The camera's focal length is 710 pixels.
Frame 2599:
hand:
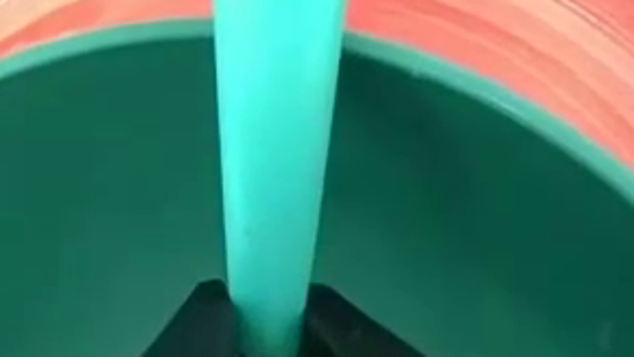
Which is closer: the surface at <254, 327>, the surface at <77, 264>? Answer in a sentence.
Looking at the surface at <254, 327> and the surface at <77, 264>, the camera sits closer to the surface at <254, 327>.
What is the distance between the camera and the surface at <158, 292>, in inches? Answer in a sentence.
From the lens, the surface at <158, 292> is about 5 inches away.
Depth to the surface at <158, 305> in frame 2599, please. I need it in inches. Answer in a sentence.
The camera is separated from the surface at <158, 305> in frame 2599 by 5 inches.
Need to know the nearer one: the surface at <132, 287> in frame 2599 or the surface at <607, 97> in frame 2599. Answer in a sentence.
Weighing the surface at <132, 287> in frame 2599 against the surface at <607, 97> in frame 2599 for camera distance, the nearer is the surface at <132, 287> in frame 2599.
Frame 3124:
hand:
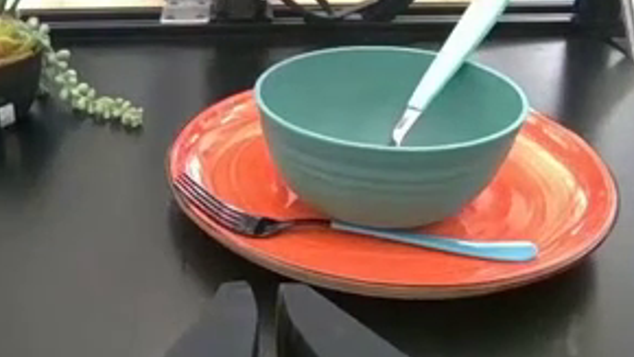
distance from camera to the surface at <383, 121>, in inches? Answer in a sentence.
The distance between the lens and the surface at <383, 121> is 19 inches.
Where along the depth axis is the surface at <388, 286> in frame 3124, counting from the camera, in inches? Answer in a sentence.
The z-distance from the camera to the surface at <388, 286> in frame 3124 is 14 inches.
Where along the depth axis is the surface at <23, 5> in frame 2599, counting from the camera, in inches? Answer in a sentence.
The surface at <23, 5> in frame 2599 is at a depth of 7 inches.
